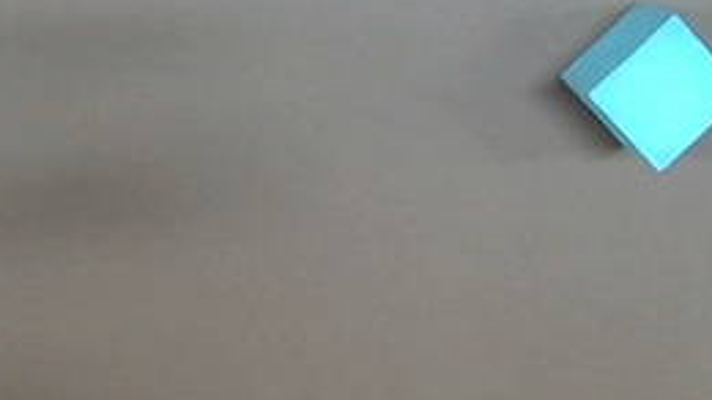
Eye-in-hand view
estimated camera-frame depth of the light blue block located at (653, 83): 54.5 centimeters
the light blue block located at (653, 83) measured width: 7.0 centimeters
